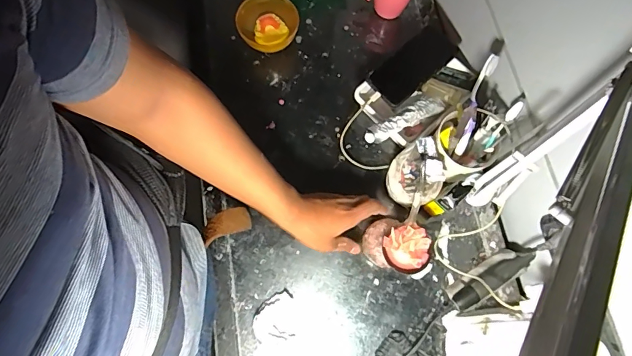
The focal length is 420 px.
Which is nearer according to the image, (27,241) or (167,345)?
(27,241)

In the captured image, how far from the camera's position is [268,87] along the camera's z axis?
0.77m

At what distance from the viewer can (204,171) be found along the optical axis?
52.0 cm

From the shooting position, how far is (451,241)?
71.0 cm

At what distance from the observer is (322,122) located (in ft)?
2.46

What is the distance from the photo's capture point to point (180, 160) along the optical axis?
0.50 meters

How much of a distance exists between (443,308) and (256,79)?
1.661 ft

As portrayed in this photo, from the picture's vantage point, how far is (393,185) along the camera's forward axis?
0.67 m

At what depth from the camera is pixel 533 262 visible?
0.67 meters

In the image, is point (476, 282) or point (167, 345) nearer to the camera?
point (167, 345)

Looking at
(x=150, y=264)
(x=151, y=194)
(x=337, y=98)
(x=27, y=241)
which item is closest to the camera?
(x=27, y=241)

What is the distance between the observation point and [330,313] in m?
0.68

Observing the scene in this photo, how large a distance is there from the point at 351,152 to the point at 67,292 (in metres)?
0.51

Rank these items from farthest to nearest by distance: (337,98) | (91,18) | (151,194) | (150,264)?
(337,98) > (151,194) > (150,264) > (91,18)

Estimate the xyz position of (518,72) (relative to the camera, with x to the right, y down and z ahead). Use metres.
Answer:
(0.296, -0.154, 0.599)

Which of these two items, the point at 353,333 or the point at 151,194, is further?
the point at 353,333

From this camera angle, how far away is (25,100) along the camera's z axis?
0.789 ft

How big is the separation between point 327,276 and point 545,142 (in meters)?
0.38

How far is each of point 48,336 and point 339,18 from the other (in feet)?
2.27

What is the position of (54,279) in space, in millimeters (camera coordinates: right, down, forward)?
(-167, 64, 283)

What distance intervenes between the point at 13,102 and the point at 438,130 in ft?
1.80

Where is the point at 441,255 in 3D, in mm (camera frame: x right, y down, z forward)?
(208, 126, 699)

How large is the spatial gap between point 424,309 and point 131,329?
0.46 meters
